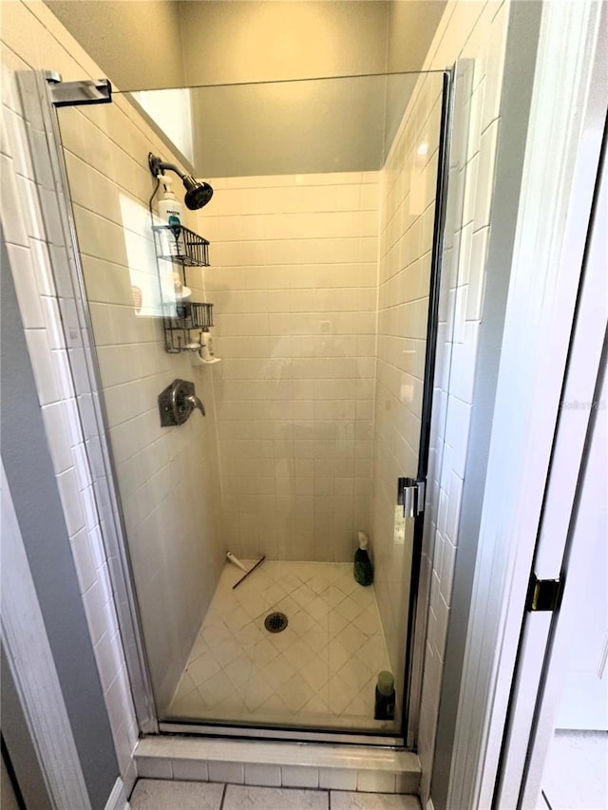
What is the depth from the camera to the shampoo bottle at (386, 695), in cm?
113.6
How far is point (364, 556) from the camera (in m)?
1.757
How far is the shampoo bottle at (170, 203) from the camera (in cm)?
114.1
